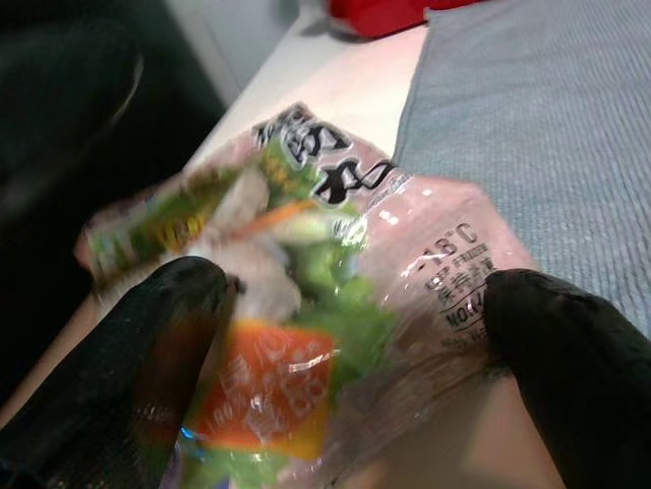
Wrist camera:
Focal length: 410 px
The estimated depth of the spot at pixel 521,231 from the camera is 12 centimetres.
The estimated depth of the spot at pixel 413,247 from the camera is 11 centimetres.
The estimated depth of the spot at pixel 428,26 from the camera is 28 centimetres.
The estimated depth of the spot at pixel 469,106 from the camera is 18 centimetres.
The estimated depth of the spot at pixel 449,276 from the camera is 10 centimetres.
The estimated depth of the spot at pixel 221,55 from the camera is 60 centimetres.
